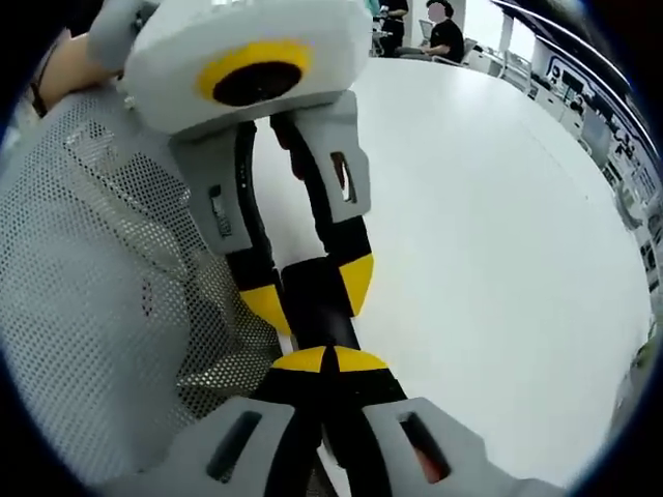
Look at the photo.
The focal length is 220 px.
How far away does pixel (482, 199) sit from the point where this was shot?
Roughly 198 millimeters from the viewpoint.
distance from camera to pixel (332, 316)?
Depth: 135 millimeters.
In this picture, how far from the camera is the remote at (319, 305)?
The remote at (319, 305) sits about 137 millimeters away.
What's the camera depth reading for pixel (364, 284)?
Close to 127 millimeters.
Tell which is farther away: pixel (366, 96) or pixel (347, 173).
It would be pixel (366, 96).
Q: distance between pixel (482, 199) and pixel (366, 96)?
roughly 270 millimeters
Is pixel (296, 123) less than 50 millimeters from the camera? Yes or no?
no
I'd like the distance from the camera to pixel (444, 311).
Estimated at 149 millimeters.
